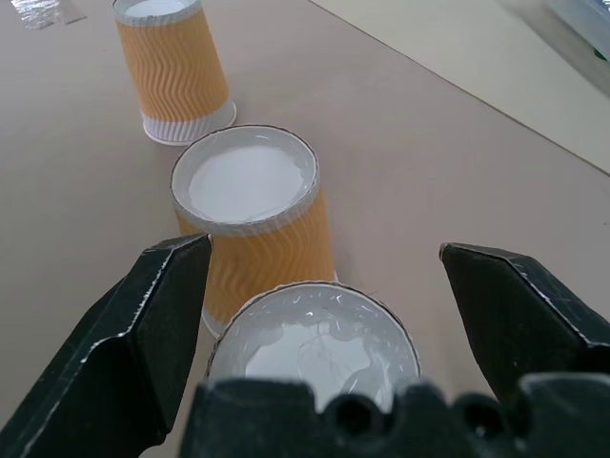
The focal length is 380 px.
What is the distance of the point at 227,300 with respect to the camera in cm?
15.0

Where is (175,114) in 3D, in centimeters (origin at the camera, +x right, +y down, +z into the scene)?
(-8.4, -7.6, 25.2)

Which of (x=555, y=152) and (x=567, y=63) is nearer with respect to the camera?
(x=555, y=152)

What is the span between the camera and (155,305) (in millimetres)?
65

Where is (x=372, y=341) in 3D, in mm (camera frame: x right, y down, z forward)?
(19, 30, 98)

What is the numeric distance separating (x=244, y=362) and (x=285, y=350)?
0.01 m

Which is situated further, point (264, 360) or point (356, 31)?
point (356, 31)

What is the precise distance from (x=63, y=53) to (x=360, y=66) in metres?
0.29

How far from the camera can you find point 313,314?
0.341 ft

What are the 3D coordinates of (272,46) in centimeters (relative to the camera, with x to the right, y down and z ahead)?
(-2.8, -17.9, 37.1)

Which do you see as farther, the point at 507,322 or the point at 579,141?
the point at 579,141

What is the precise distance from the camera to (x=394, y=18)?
41.4 cm

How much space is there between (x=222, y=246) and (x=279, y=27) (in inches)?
13.68

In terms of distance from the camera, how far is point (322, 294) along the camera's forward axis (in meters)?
0.11

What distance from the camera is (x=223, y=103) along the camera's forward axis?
0.893 feet

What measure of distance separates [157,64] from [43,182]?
11.2cm

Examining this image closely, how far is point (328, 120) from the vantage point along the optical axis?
293mm

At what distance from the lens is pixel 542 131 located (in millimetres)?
282

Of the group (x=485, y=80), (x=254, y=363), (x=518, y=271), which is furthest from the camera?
(x=485, y=80)

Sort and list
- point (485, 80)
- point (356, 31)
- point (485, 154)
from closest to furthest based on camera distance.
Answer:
point (485, 154), point (485, 80), point (356, 31)

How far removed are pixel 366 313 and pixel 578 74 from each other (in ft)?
1.18

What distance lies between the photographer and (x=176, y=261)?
7.8 centimetres

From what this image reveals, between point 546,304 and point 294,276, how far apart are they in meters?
0.09
